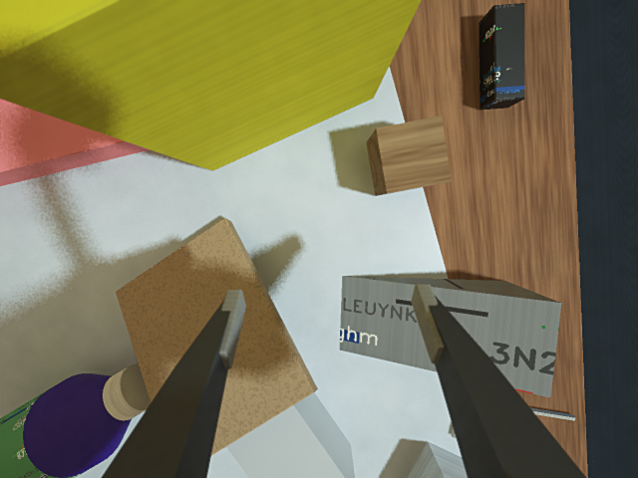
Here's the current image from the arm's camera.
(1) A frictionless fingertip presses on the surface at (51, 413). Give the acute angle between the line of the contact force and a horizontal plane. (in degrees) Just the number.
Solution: 41
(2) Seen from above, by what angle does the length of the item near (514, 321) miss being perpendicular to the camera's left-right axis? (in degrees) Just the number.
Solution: 89
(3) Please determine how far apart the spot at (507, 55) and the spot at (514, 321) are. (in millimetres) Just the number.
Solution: 160
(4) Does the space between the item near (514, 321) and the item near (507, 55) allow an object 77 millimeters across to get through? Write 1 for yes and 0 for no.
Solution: 1
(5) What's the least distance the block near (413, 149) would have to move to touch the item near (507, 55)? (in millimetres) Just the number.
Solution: 42
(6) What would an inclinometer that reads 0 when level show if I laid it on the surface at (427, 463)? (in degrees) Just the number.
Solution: 90
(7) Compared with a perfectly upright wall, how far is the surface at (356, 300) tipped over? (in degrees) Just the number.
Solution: 67
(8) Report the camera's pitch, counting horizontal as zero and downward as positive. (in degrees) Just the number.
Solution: 84
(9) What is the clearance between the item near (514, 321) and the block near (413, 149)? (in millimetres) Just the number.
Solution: 57
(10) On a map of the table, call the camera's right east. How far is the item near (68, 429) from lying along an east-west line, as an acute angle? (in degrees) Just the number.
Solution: 31
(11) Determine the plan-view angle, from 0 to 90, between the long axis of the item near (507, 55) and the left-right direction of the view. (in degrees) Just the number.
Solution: 86
